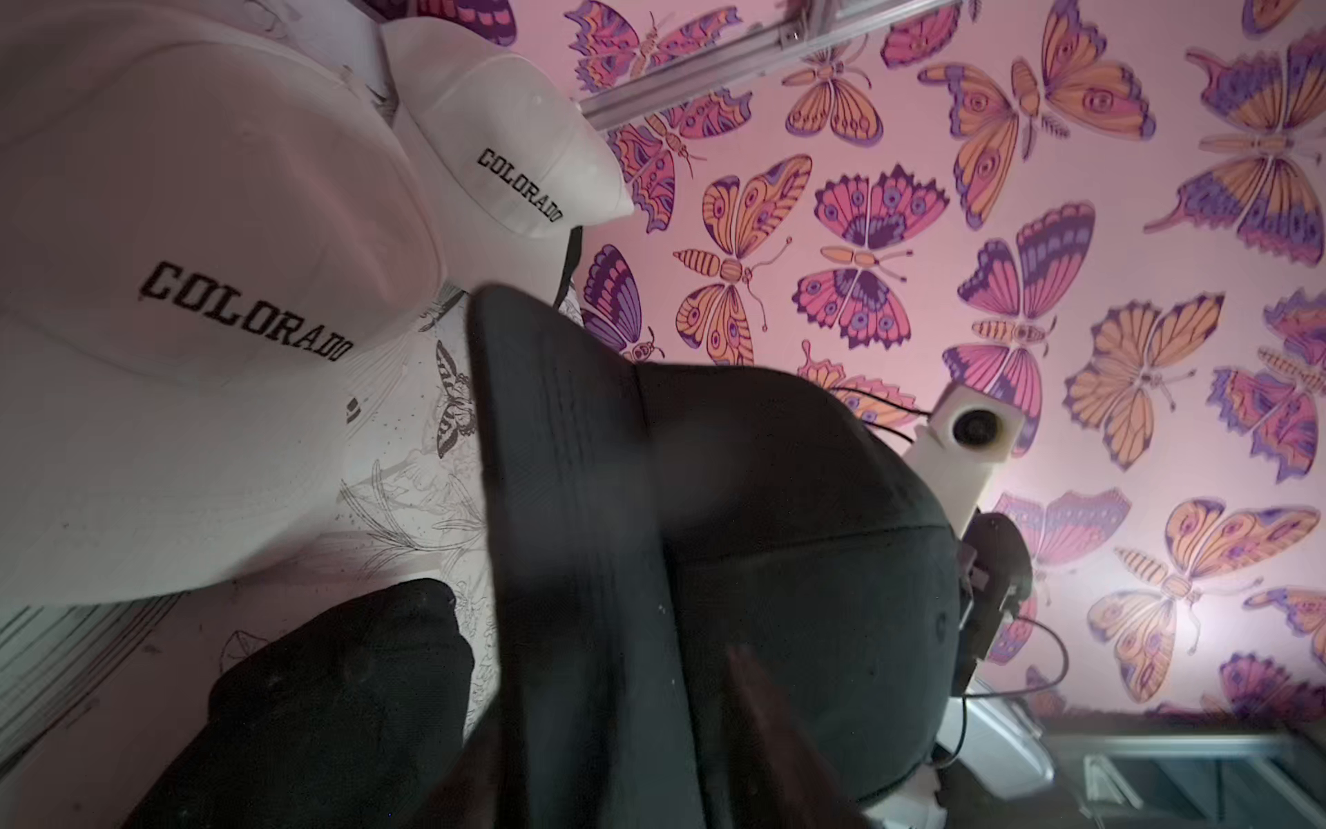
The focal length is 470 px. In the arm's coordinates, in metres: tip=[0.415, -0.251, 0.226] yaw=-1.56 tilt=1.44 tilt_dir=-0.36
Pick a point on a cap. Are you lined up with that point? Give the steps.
Cap: at (518, 165)
Going straight down, the gripper lands at: (20, 728)
Gap right in the image ≈ 0.024 m
Gap up in the image ≈ 0.356 m
Image right, in the arm's axes = (cos(yaw), sin(yaw)) = (cos(-1.56), sin(-1.56)) = (0.011, -1.000)
Image up, in the arm's axes = (-sin(yaw), cos(yaw)) = (1.000, 0.011)
Move = gap right · image right + gap up · image up = 0.024 · (0.011, -1.000) + 0.356 · (1.000, 0.011) = (0.356, -0.020) m
New position = tip + move = (0.415, -0.251) + (0.356, -0.020) = (0.771, -0.271) m
Distance to move = √(0.356² + (-0.020)²) = 0.357 m
Lined up (within 0.02 m)? 0.357 ≥ 0.02, so no
